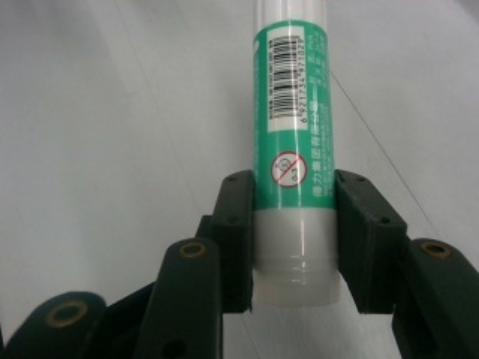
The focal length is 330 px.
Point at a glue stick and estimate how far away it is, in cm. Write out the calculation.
Position in the image: (297, 281)
Edges: (255, 153), (332, 153)
Span in the image = 332 - 255 = 77 px
Physical span ≈ 1.9 cm
Distance from the camera = focal length · physical span / span in the image = 330 · 1.9 / 77 = 8.1 cm
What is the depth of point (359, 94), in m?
0.165
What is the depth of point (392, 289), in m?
0.070
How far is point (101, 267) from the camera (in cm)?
15.6
